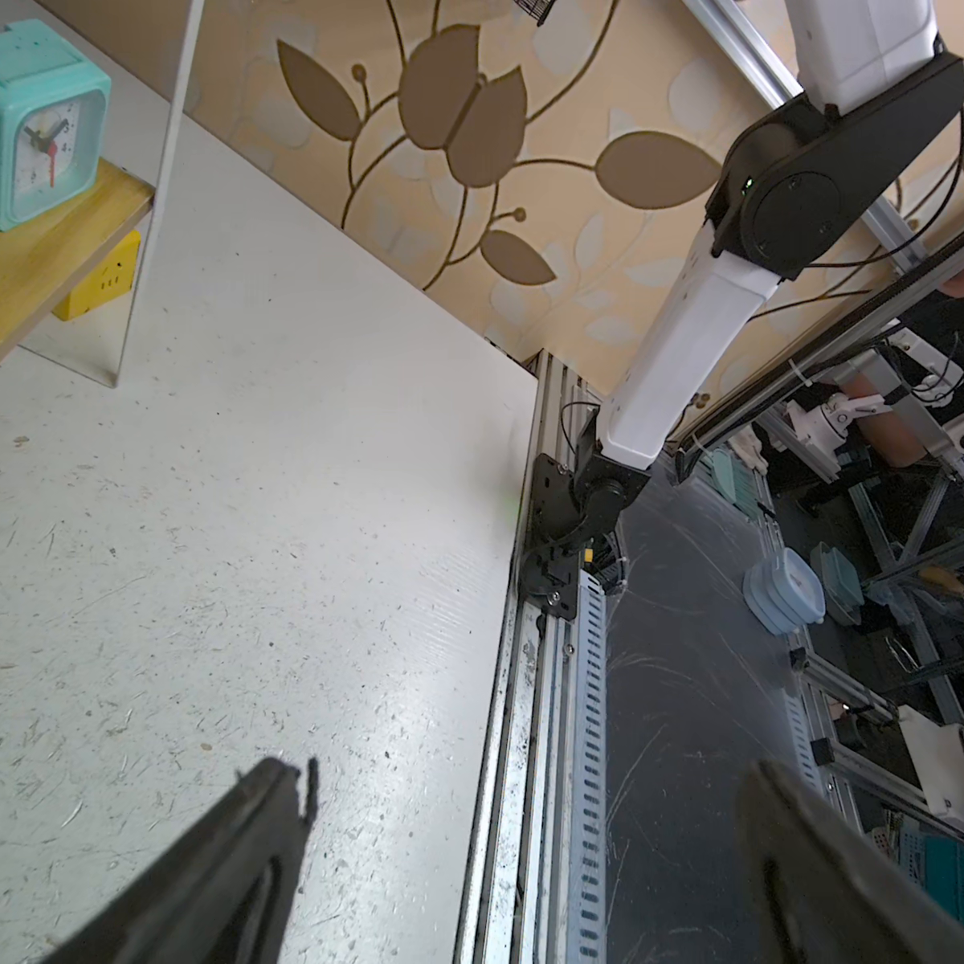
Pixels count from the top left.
Depth estimate for the clock at pixel 14,85, please. Use cm. 20.3 centimeters
In gripper terms, how much left/right and up/down until the tool tip points at the clock at pixel 14,85 in cm? 19.2 centimeters left, then 12.2 centimeters up
